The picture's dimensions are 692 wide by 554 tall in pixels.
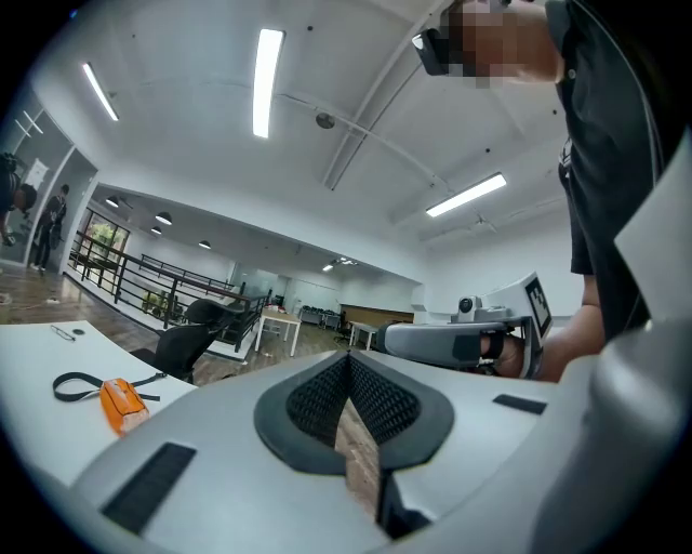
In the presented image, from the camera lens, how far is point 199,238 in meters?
4.194

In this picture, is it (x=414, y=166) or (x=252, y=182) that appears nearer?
(x=414, y=166)

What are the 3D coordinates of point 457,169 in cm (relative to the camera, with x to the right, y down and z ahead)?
(168.2, -155.5, 196.3)

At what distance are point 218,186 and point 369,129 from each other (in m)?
2.652

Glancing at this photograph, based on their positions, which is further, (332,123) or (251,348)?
(251,348)

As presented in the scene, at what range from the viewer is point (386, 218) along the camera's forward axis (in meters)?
3.600

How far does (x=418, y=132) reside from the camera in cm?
166.7

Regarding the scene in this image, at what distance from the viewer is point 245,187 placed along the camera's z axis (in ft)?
8.065

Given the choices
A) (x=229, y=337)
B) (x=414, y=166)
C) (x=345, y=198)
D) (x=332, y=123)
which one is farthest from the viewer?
(x=345, y=198)

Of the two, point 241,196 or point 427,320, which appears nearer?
point 241,196

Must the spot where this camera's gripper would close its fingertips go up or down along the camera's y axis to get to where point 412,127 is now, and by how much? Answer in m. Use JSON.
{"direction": "up", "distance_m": 1.929}

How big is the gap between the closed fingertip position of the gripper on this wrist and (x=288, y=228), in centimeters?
287.4

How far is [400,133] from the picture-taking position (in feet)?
5.779

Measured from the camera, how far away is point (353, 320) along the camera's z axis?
21.021ft

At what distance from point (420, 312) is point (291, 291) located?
13.856 feet

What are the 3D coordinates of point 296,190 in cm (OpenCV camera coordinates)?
(-97.4, -152.9, 284.5)

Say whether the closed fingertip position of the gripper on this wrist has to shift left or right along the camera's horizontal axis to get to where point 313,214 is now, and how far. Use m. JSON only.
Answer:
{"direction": "left", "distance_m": 0.657}

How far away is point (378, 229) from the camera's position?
3.460m

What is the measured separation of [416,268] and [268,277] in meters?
4.799

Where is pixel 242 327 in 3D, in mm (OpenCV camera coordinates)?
(-1675, 902, 2252)

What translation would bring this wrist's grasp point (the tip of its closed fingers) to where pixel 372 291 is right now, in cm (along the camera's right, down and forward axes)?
(92.4, 72.9, 593.5)

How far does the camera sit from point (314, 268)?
17.968 feet

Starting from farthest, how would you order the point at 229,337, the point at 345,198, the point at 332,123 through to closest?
1. the point at 345,198
2. the point at 229,337
3. the point at 332,123

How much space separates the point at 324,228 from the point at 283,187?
112.3 cm

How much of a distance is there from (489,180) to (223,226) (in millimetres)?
6509

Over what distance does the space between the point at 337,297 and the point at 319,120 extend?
5442 mm

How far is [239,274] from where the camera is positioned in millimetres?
5079
